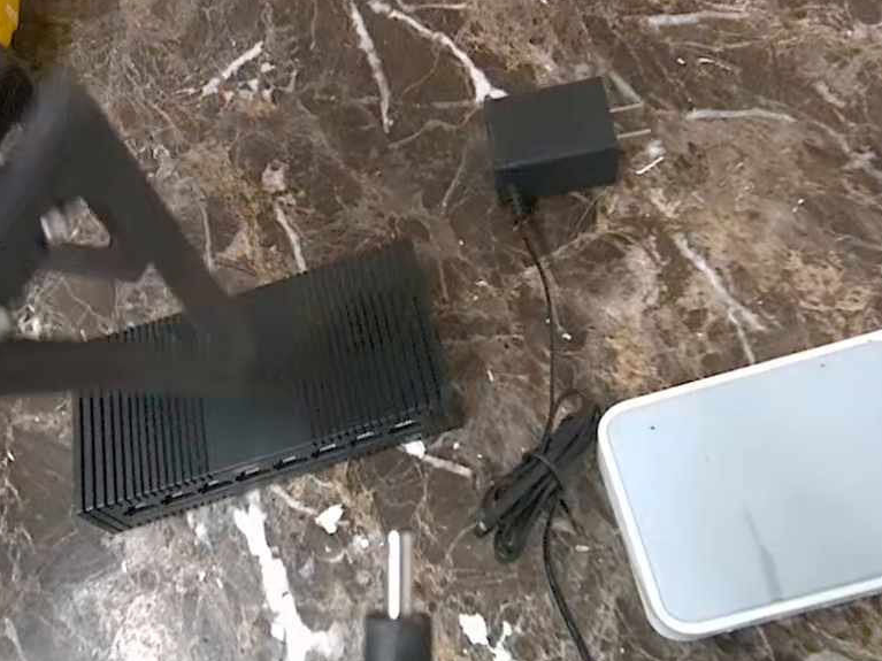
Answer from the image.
Input: Always grabbing the leftmost remaining item in view, which of the black ribbed switch seen at <349, 360> or the power adapter gets picked second?
Output: The power adapter.
Input: A person stands opposite the camera, facing it. Is 'reach right from the white switch seen at <797, 481>' the right advice for getting the black ribbed switch seen at <349, 360>?
Output: Yes.
Input: If the power adapter and the white switch seen at <797, 481> are sorted by x with reverse=True, which ends up last, the power adapter or the white switch seen at <797, 481>?
Output: The power adapter.
